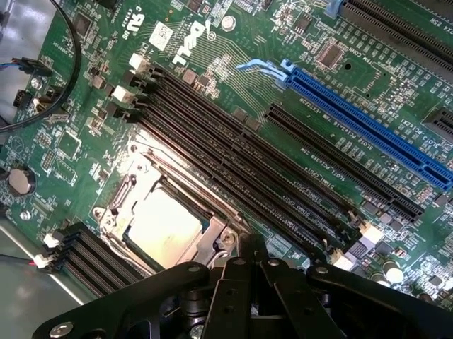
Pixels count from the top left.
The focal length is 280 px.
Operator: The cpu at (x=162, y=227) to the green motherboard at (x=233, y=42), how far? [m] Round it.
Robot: approx. 0.12 m
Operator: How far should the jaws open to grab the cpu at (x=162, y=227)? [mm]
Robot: approx. 40 mm
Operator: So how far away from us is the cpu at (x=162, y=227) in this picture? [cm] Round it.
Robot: approx. 17 cm
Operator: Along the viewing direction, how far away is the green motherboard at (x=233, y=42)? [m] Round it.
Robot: approx. 0.15 m
